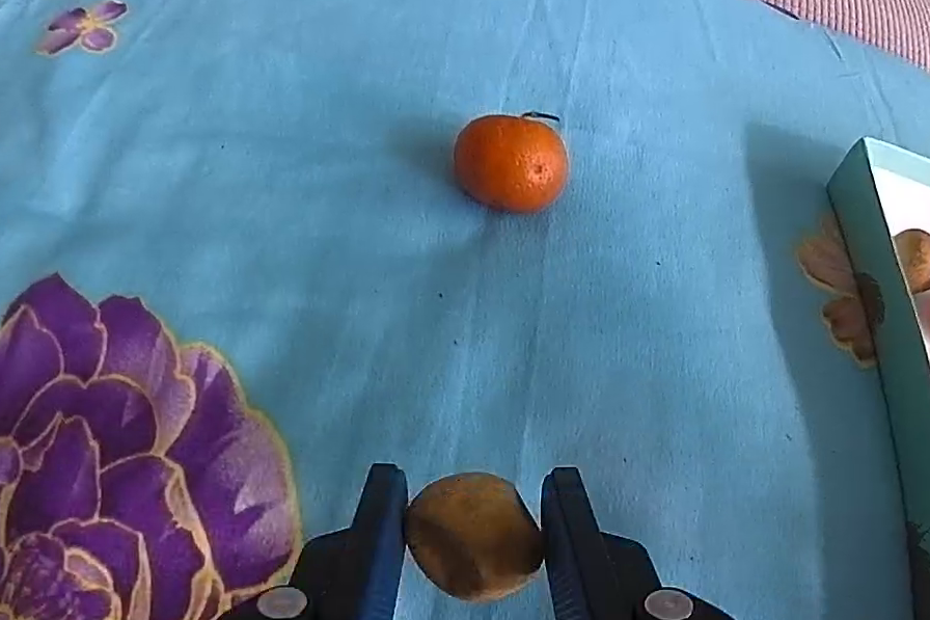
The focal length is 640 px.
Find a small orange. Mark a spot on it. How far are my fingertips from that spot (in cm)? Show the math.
Where the fingertips would meet: at (465, 482), depth ≈ 13.1 cm
Small orange: at (510, 162), depth ≈ 18.5 cm
Ahead = object depth - fingertip depth = 18.5 - 13.1 = 5.4 cm
Right of the fingertips ≈ 1.3 cm
Down from the fingertips ≈ -8.0 cm
Total distance = √(ahead² + right² + down²) = √(5.4² + 1.3² + (-8.0)²) = 9.7 cm
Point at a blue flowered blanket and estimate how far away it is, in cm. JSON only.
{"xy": [66, 307], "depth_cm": 15.8}
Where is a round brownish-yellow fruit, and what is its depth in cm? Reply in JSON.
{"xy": [475, 542], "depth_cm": 10.3}
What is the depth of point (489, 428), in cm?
16.4
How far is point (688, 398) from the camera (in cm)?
17.7
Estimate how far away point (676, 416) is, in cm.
17.3
